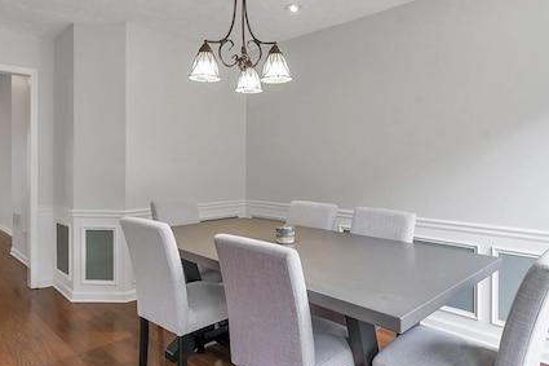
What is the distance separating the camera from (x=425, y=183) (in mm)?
3064

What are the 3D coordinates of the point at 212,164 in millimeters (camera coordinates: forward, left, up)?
(4142, 681, 202)

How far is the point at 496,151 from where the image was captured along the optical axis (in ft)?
8.95

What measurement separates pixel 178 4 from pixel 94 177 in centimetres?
171

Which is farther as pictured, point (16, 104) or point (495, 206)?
point (16, 104)

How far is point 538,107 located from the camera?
101 inches

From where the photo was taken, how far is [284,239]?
7.59 ft

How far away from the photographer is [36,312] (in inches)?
124

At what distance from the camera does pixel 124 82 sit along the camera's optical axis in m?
3.36

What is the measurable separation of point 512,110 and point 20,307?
4105 millimetres

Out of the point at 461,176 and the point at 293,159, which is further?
the point at 293,159

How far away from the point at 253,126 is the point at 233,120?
242 mm

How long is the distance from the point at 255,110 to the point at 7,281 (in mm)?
3167

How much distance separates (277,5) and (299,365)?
2624mm

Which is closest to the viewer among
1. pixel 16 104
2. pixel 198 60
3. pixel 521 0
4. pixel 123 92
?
pixel 198 60

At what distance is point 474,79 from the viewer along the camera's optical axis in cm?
279

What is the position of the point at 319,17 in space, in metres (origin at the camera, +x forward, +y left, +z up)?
(3.33, -0.39, 1.45)

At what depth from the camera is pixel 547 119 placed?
2530 millimetres

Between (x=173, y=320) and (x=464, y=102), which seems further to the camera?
(x=464, y=102)

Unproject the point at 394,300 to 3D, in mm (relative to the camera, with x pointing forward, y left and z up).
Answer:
(1437, -423, -416)

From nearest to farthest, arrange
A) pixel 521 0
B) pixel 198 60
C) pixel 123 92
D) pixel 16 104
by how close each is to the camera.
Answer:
pixel 198 60 → pixel 521 0 → pixel 123 92 → pixel 16 104

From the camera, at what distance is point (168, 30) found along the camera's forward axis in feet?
11.7

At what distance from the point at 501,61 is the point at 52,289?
4305 mm
